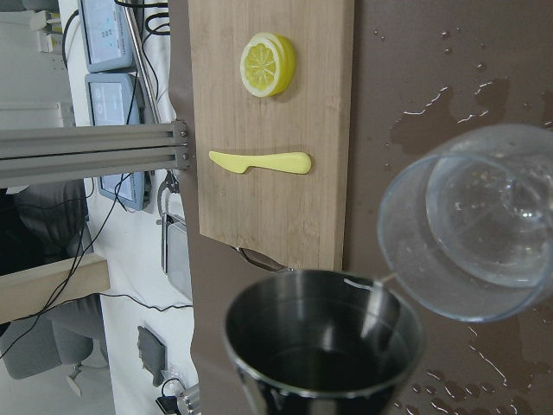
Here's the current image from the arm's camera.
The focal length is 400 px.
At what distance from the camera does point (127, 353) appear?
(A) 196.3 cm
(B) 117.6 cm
(B)
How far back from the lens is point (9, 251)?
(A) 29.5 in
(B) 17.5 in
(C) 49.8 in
(C)
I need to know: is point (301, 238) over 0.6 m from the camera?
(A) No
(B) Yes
(A)
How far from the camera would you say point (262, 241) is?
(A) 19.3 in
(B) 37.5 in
(A)
